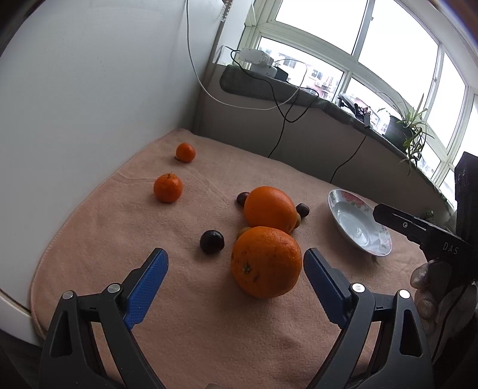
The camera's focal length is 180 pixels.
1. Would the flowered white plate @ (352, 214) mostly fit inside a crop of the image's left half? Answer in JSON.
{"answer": "no"}
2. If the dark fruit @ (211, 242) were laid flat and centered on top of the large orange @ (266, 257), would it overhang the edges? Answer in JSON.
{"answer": "no"}
